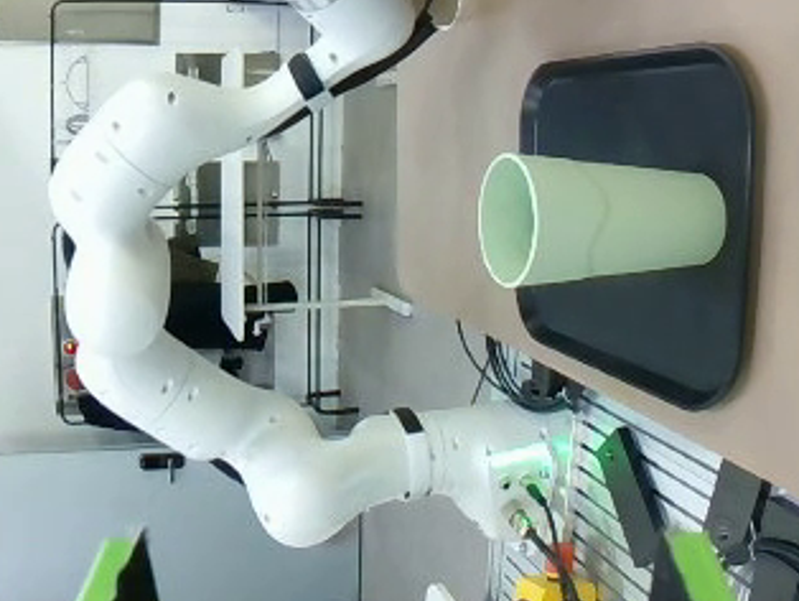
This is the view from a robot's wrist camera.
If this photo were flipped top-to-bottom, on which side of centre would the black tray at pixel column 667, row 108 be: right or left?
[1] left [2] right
2
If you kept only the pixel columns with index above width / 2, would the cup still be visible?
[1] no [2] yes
2
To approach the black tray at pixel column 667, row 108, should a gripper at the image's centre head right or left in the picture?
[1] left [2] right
2
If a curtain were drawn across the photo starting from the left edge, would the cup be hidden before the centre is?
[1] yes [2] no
2
